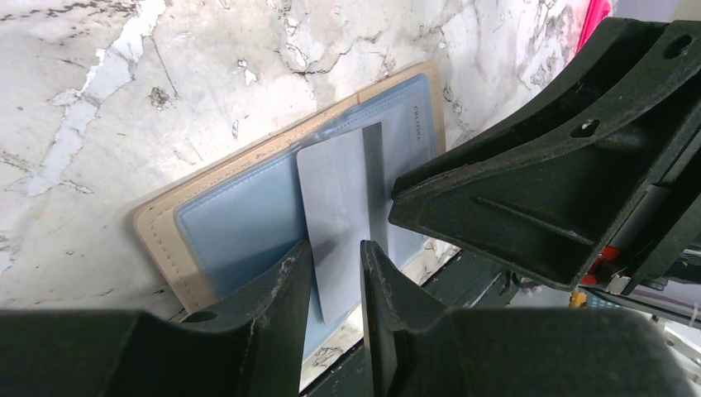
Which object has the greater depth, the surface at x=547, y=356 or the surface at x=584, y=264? It's the surface at x=584, y=264.
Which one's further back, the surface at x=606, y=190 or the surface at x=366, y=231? The surface at x=366, y=231 is further away.
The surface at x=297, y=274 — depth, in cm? Roughly 10.6 cm from the viewpoint.
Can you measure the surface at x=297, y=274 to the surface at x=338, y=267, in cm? I get 6.5 cm.
